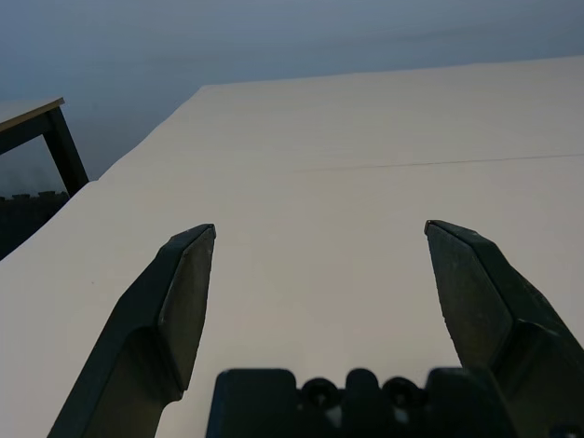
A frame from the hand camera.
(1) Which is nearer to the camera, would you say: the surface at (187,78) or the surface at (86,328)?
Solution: the surface at (86,328)
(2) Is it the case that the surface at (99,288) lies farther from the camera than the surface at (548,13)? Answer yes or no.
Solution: no
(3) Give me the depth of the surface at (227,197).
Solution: The camera is 375 mm from the surface at (227,197).
